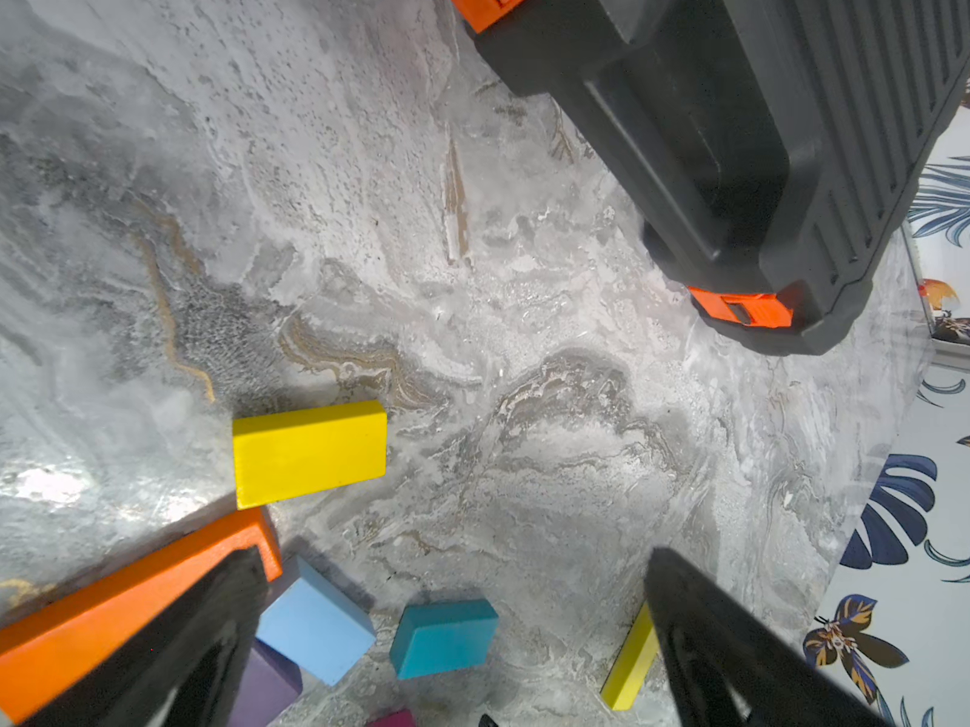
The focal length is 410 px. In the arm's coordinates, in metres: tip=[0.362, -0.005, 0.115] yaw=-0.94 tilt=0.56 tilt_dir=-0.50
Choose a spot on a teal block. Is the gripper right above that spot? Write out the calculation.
Teal block: at (445, 634)
Going straight down, the gripper lands at: (349, 427)
Gap right in the picture ≈ 0.047 m
Gap up in the picture ≈ -0.127 m
Picture right, in the arm's axes = (cos(yaw), sin(yaw)) = (cos(-0.94), sin(-0.94)) = (0.590, -0.808)
Picture up, in the arm's axes = (-sin(yaw), cos(yaw)) = (0.808, 0.590)
Move = gap right × picture right + gap up × picture up = 0.047 × (0.590, -0.808) + (-0.127) × (0.808, 0.590) = (-0.075, -0.113) m
Target = tip + move = (0.362, -0.005) + (-0.075, -0.113) = (0.287, -0.118) m
Distance to move = √((-0.075)² + (-0.113)²) = 0.136 m
Lined up (within 0.02 m)? 0.136 ≥ 0.02, so no
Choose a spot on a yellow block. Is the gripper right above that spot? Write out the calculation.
Yellow block: at (312, 450)
Going straight down, the gripper lands at: (349, 427)
Gap right in the picture ≈ -0.016 m
Gap up in the picture ≈ -0.006 m
Picture right, in the arm's axes = (cos(yaw), sin(yaw)) = (cos(-0.94), sin(-0.94)) = (0.590, -0.808)
Picture up, in the arm's axes = (-sin(yaw), cos(yaw)) = (0.808, 0.590)
Move = gap right × picture right + gap up × picture up = -0.016 × (0.590, -0.808) + (-0.006) × (0.808, 0.590) = (-0.014, 0.009) m
Target = tip + move = (0.362, -0.005) + (-0.014, 0.009) = (0.348, 0.004) m
Distance to move = √((-0.014)² + 0.009²) = 0.017 m
Lined up (within 0.02 m)? 0.017 < 0.02, so yes
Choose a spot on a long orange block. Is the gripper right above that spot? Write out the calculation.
Long orange block: at (45, 652)
Going straight down, the gripper lands at: (349, 427)
Gap right in the picture ≈ -0.105 m
Gap up in the picture ≈ -0.055 m
Picture right, in the arm's axes = (cos(yaw), sin(yaw)) = (cos(-0.94), sin(-0.94)) = (0.590, -0.808)
Picture up, in the arm's axes = (-sin(yaw), cos(yaw)) = (0.808, 0.590)
Move = gap right × picture right + gap up × picture up = -0.105 × (0.590, -0.808) + (-0.055) × (0.808, 0.590) = (-0.106, 0.052) m
Target = tip + move = (0.362, -0.005) + (-0.106, 0.052) = (0.256, 0.047) m
Distance to move = √((-0.106)² + 0.052²) = 0.118 m
Lined up (within 0.02 m)? 0.118 ≥ 0.02, so no
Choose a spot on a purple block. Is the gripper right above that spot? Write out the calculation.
Purple block: at (271, 677)
Going straight down, the gripper lands at: (349, 427)
Gap right in the picture ≈ -0.039 m
Gap up in the picture ≈ -0.103 m
Picture right, in the arm's axes = (cos(yaw), sin(yaw)) = (cos(-0.94), sin(-0.94)) = (0.590, -0.808)
Picture up, in the arm's axes = (-sin(yaw), cos(yaw)) = (0.808, 0.590)
Move = gap right × picture right + gap up × picture up = -0.039 × (0.590, -0.808) + (-0.103) × (0.808, 0.590) = (-0.106, -0.029) m
Target = tip + move = (0.362, -0.005) + (-0.106, -0.029) = (0.256, -0.034) m
Distance to move = √((-0.106)² + (-0.029)²) = 0.110 m
Lined up (within 0.02 m)? 0.110 ≥ 0.02, so no
